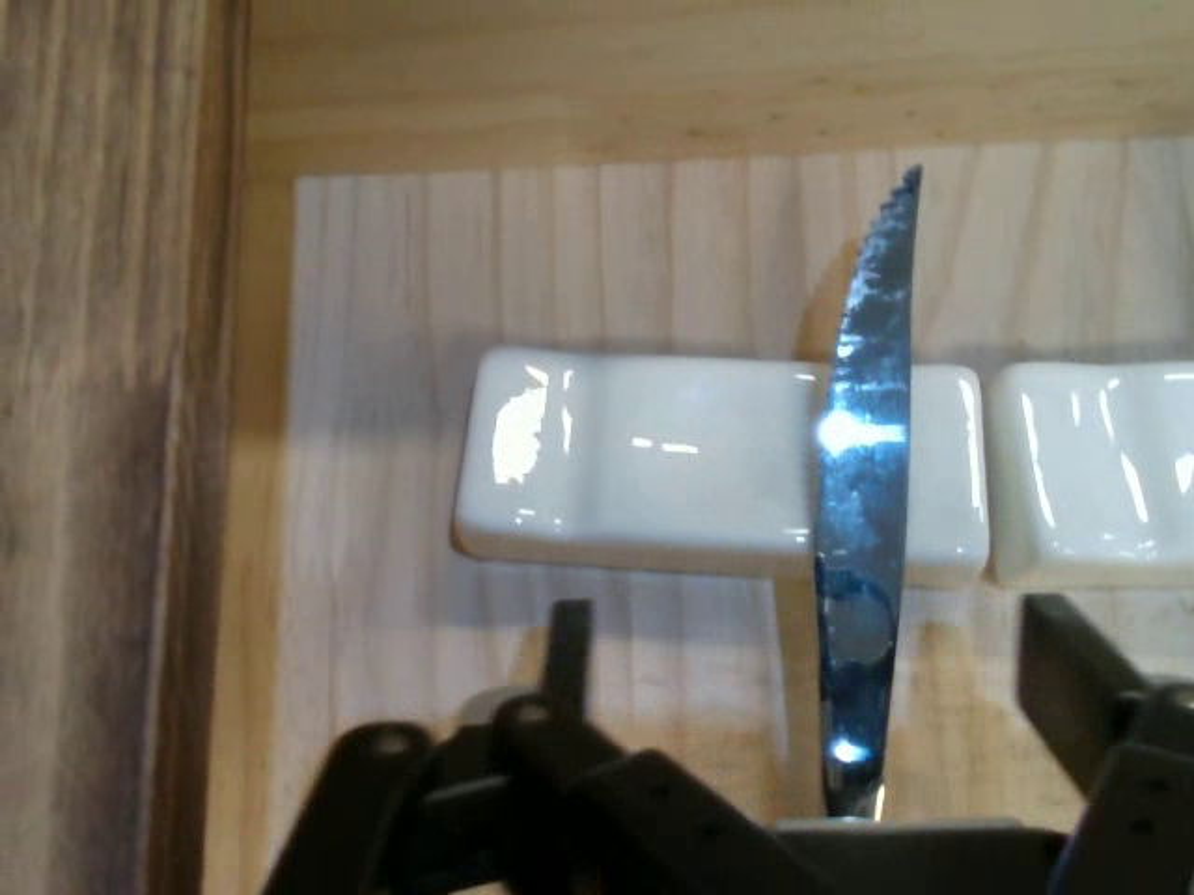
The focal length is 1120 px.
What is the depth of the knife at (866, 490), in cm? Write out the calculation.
True size ≈ 1.7 cm
Edges: (817, 489), (906, 492)
Apparent size = √((906 - 817)² + (492 - 489)²) = 89 px
Distance = focal length × true size / apparent size = 1120 × 1.7 / 89 = 21.4 cm
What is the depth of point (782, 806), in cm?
22.9
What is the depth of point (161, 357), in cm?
14.1
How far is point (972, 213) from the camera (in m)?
0.255
